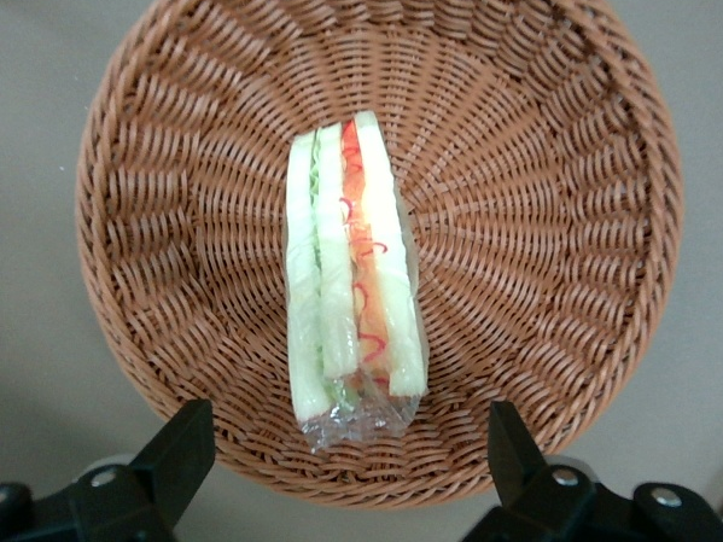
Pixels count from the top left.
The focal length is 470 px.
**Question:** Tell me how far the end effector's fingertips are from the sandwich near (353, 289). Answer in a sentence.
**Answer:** The separation between the fingertips and the sandwich near (353, 289) measures 4.3 cm.

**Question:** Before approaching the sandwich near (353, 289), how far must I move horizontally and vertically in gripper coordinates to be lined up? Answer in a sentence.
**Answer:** The in-plane displacement from the gripper axis to the sandwich near (353, 289) amounts to 0.2 cm to the left and 3.8 cm up.

